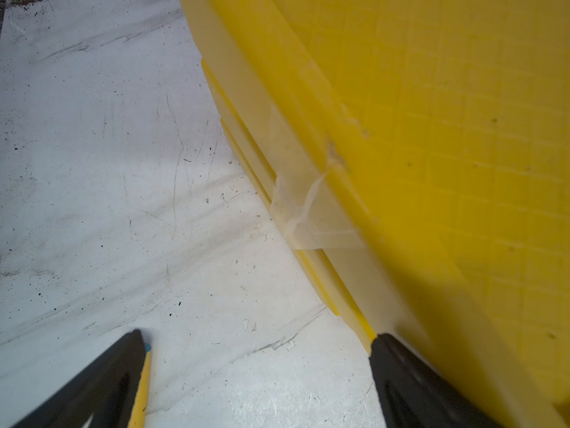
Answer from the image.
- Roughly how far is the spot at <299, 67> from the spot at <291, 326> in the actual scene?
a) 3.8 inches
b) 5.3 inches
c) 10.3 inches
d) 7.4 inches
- c
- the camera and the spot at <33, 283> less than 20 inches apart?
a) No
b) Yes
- b
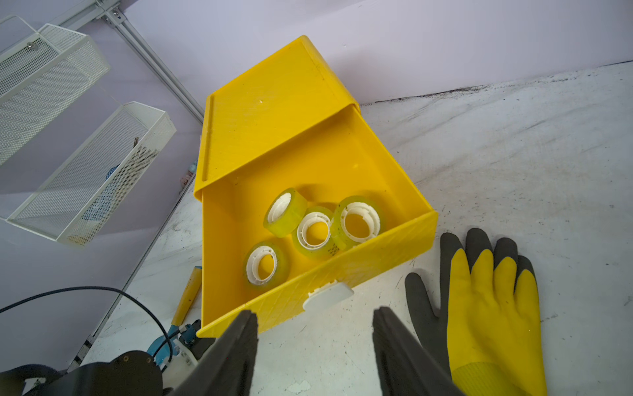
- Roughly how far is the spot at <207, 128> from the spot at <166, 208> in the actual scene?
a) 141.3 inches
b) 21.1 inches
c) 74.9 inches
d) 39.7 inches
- b
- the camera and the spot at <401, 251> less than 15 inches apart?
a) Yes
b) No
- a
